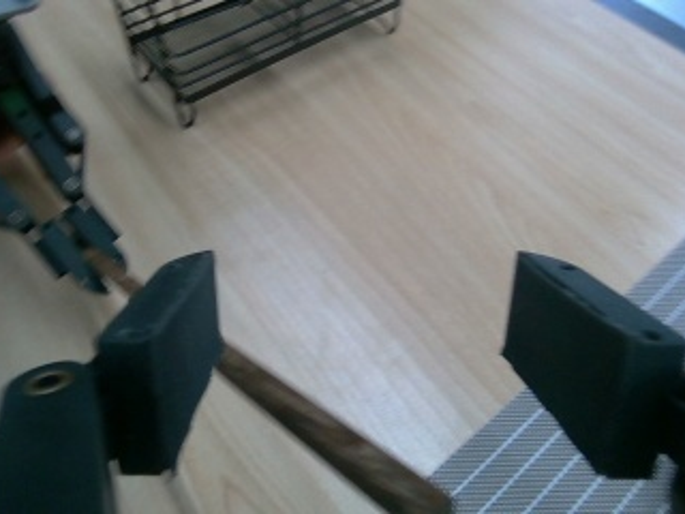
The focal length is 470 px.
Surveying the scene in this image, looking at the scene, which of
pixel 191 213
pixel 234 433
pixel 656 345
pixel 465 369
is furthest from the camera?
pixel 191 213

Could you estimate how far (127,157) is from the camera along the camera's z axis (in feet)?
1.004

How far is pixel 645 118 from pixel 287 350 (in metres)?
0.331

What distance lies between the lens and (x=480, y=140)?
34.2cm

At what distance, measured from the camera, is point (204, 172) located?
12.00 inches

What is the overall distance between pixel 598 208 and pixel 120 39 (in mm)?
386

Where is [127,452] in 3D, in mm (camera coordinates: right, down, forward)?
(-32, 29, 67)

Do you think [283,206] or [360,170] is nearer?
[283,206]

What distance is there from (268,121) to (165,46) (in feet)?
0.383

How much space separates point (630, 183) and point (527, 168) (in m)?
0.072

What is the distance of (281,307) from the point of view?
257 millimetres

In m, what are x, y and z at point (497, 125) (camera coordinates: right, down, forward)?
(0.115, -0.098, 0.352)

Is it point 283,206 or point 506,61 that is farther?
point 506,61

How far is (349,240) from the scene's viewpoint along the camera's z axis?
28.5cm

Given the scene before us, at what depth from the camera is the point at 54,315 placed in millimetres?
244

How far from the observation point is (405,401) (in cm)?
23.6

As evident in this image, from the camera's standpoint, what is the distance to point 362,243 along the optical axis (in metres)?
0.284

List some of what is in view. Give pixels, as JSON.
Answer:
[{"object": "stick", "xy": [298, 412]}]
